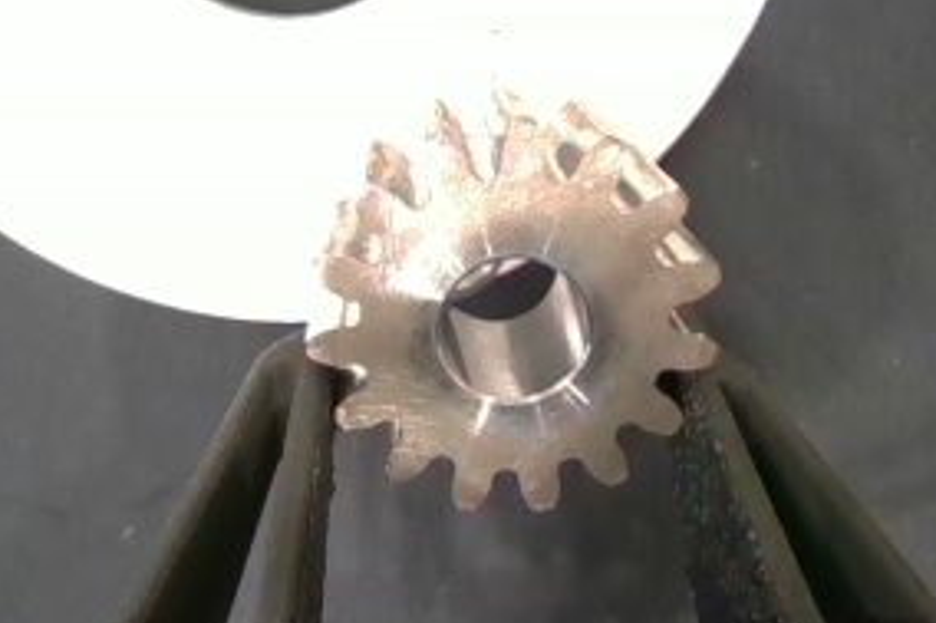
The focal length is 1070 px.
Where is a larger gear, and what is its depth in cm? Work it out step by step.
Location: (479, 337)
Opposite edges: (431, 464), (605, 131)
Span in the image = sqrt((605 - 431)^2 + (464 - 131)^2) = 376 px
Physical span ≈ 4.0 cm
Depth = focal length * physical span / span in the image = 1070 * 4.0 / 376 = 11.4 cm
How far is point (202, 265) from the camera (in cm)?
16.1
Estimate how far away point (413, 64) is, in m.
0.15
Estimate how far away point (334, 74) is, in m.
0.15
